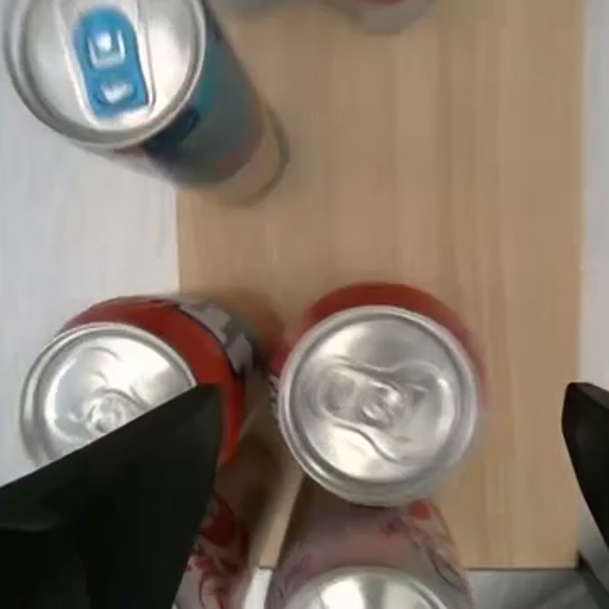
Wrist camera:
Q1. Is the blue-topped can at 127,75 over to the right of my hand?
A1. No.

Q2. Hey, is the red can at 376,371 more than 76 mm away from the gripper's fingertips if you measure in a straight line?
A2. No.

